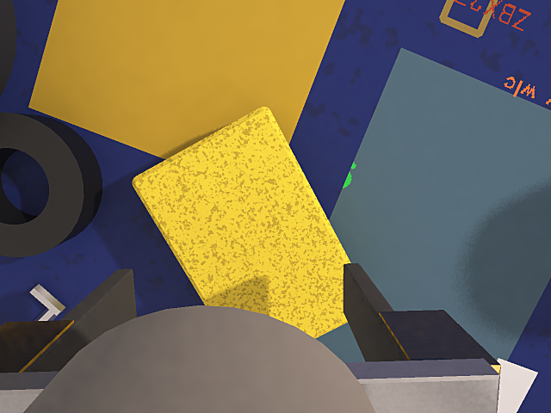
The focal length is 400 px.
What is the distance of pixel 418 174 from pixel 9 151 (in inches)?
7.24

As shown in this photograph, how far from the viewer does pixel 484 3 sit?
174mm

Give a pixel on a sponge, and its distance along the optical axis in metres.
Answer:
[249,225], 0.160 metres

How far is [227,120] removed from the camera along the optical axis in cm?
18.1

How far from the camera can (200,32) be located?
17.5cm

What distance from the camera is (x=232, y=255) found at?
0.162 meters

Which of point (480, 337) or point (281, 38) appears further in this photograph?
point (480, 337)

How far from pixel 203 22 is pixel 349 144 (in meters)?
0.083

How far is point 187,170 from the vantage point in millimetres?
156

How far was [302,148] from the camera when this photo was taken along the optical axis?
184 millimetres

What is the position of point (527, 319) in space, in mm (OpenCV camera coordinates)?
(125, 56, 199)

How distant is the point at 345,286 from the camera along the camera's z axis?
0.434 ft

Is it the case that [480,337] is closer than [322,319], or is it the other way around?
[322,319]

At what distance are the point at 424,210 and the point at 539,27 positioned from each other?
93 mm

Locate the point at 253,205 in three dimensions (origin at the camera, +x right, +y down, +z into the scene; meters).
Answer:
(-0.009, -0.001, 0.159)

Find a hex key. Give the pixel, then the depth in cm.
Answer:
(47, 302), 18.9 cm

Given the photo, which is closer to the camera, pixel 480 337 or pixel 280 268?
pixel 280 268

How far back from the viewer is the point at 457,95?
0.181 meters

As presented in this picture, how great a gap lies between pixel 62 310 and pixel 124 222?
5.2 centimetres
